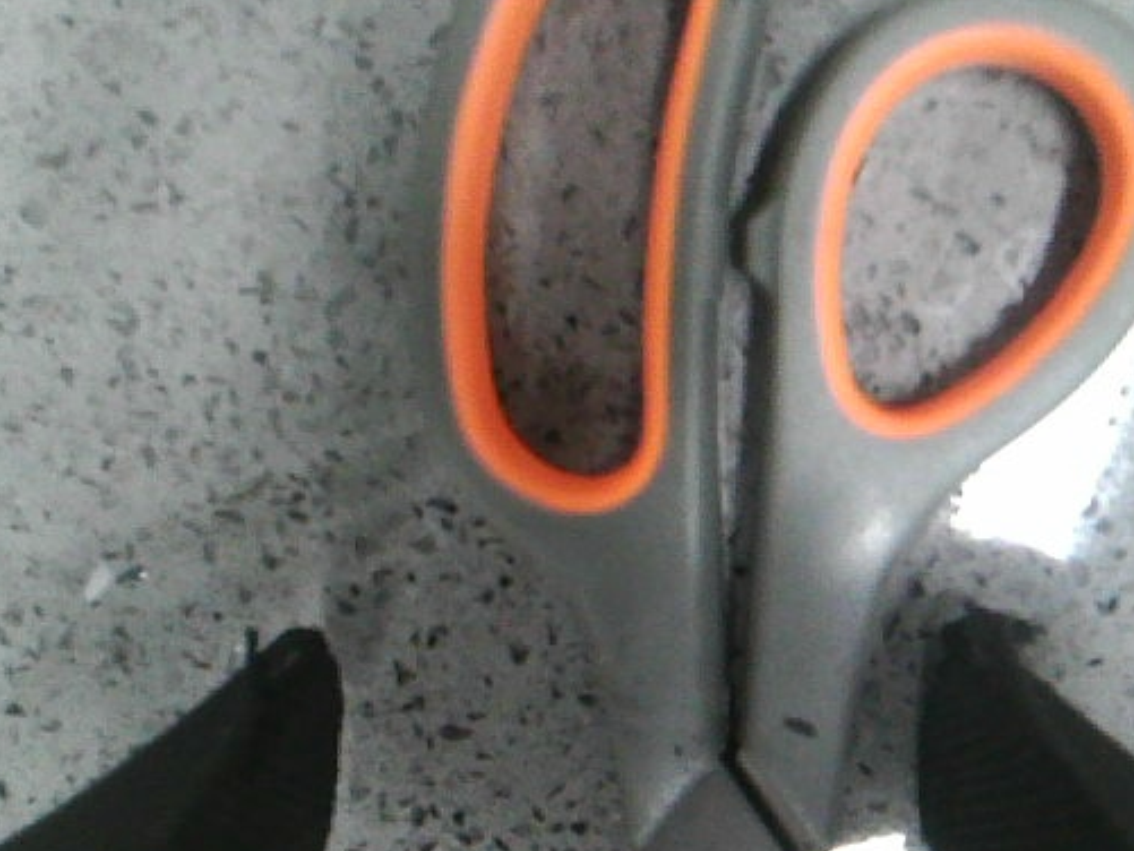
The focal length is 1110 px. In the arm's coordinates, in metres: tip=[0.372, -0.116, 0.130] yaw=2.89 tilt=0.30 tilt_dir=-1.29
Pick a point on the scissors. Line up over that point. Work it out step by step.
Scissors: at (732, 786)
Spot straight below the gripper: (646, 688)
Offset right in the image ≈ 0.010 m
Offset up in the image ≈ -0.010 m
Image right, in the arm's axes = (cos(yaw), sin(yaw)) = (cos(2.89), sin(2.89)) = (-0.969, 0.249)
Image up, in the arm's axes = (-sin(yaw), cos(yaw)) = (-0.249, -0.969)
Move = offset right × image right + offset up × image up = 0.010 × (-0.969, 0.249) + (-0.010) × (-0.249, -0.969) = (-0.007, 0.012) m
New position = tip + move = (0.372, -0.116) + (-0.007, 0.012) = (0.365, -0.104) m
Length of the move = √((-0.007)² + 0.012²) = 0.014 m
Lined up to begin with (within 0.02 m)? 0.014 < 0.02, so yes
